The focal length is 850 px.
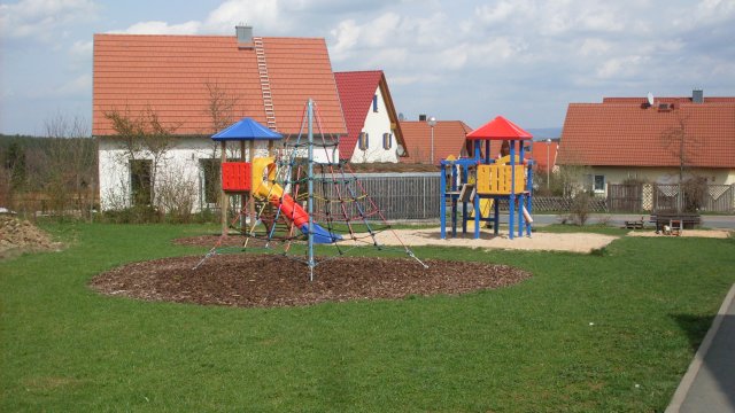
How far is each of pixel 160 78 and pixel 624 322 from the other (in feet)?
89.8

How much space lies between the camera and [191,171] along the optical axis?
3173 cm

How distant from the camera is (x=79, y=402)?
278 inches

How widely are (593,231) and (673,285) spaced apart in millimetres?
12111

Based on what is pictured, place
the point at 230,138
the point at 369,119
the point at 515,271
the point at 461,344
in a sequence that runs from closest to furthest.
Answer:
the point at 461,344 → the point at 515,271 → the point at 230,138 → the point at 369,119

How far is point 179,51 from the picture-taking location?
3591 centimetres

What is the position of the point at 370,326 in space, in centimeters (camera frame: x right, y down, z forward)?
(3, 141, 1005)

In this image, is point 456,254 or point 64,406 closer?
point 64,406

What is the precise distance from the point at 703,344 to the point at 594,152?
40.0 m

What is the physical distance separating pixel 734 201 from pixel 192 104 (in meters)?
25.3

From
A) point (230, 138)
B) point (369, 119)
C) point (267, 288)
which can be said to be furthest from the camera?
point (369, 119)

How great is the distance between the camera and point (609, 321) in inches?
408

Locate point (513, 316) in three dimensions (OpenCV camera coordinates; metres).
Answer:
(1.84, 1.38, 10.73)

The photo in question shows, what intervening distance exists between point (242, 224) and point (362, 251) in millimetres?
4909

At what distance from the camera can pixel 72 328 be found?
32.6 feet

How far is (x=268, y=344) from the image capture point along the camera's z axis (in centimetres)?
915

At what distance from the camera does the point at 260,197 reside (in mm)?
21344

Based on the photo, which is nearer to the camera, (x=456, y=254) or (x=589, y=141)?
(x=456, y=254)

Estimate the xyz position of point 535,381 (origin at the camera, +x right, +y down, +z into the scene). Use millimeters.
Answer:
(1508, 1570, 7656)

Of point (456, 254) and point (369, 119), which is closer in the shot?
point (456, 254)

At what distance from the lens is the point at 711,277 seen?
14.6 meters

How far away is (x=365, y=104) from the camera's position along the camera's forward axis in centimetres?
4362

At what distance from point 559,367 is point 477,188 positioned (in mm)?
13132
